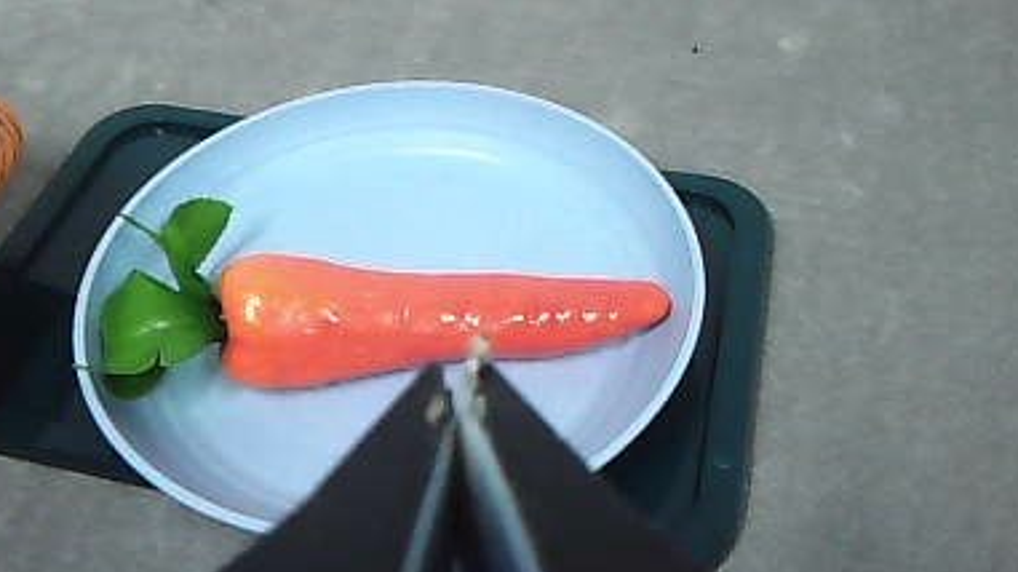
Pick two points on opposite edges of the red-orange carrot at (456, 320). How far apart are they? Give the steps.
Physical size ≈ 13.3 cm
Opposite edges: (223, 320), (658, 320)
Size in the image = 658 - 223 = 435 px
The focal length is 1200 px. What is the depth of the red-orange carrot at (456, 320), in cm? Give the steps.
Distance = focal length · physical size / size in the image = 1200 · 13.3 / 435 = 36.7 cm
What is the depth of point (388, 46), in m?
0.531
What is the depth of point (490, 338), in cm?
36.6
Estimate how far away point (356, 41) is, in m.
0.534
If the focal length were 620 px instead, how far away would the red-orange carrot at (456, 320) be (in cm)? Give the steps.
Distance = focal length · physical size / size in the image = 620 · 13.3 / 435 = 19.0 cm
